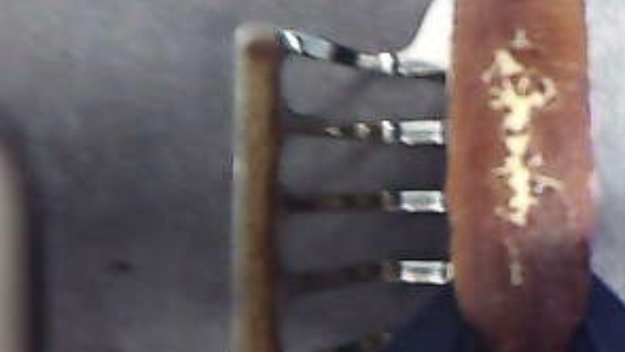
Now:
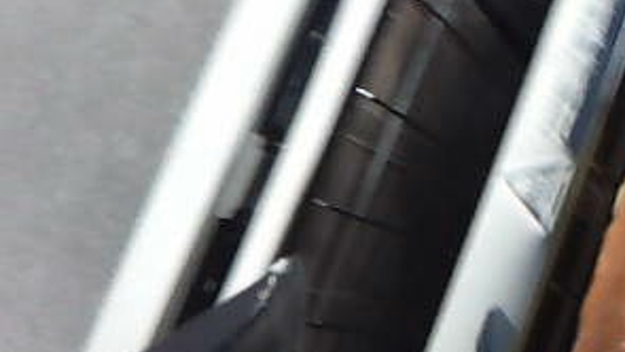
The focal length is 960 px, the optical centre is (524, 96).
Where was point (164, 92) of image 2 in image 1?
out of view
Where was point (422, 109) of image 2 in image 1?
out of view
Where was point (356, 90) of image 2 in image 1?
out of view
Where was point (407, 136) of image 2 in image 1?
out of view
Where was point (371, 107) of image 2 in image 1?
out of view
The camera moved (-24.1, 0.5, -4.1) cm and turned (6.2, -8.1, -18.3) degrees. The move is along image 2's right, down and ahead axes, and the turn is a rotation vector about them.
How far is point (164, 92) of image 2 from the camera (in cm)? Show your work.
In image 1: out of view, so can't triangulate
Depth ≈ 41.9 cm
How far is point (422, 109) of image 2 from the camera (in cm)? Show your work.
In image 1: out of view, so can't triangulate
Depth ≈ 23.2 cm
